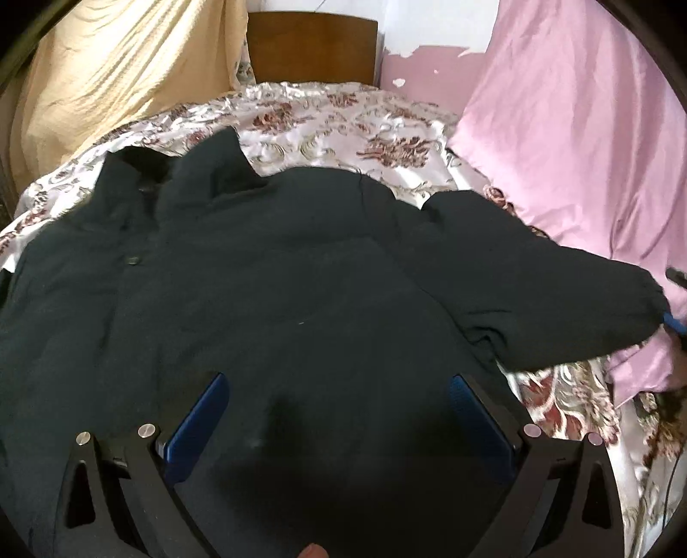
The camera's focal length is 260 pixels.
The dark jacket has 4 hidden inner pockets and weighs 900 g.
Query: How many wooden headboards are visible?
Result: Just one.
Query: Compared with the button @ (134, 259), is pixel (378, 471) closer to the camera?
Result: Yes.
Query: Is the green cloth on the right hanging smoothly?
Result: That cloth is pink, not green, and has folds.
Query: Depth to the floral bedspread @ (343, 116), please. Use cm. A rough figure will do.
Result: 59
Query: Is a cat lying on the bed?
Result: No, there is no cat on the bed.
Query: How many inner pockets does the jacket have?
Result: The jacket has 4 inner pockets.
